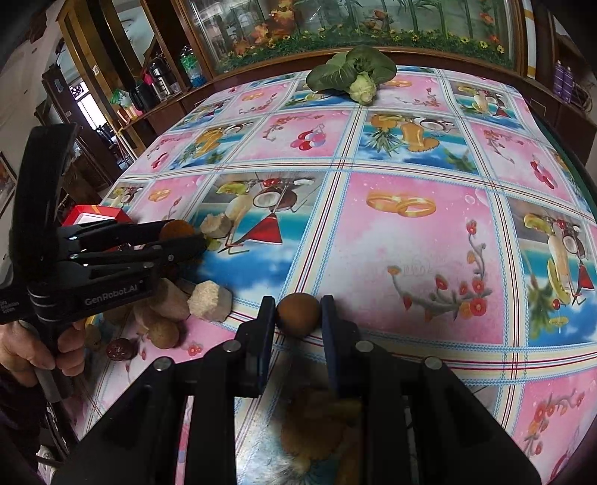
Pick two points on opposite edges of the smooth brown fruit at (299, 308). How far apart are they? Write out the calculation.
Actual size ≈ 2.4 cm
Edges: (299, 292), (299, 338)
Size in pixels = 338 − 292 = 46 px
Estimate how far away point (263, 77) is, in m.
1.009
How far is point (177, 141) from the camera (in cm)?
37.7
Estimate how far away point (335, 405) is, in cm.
9.4
